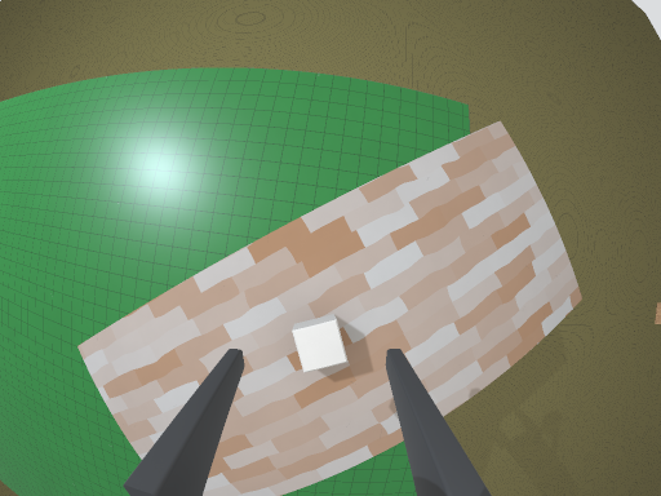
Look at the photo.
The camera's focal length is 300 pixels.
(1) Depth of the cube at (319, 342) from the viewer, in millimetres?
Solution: It's 247 millimetres away.
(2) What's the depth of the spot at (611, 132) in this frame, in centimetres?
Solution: Close to 122 centimetres.
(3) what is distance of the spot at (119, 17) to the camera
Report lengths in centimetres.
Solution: Approximately 109 centimetres.
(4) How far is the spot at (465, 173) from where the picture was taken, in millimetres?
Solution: 312 millimetres from the camera.
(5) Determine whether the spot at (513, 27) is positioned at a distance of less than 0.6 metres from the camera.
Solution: No.
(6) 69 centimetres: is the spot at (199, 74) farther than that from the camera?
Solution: No.
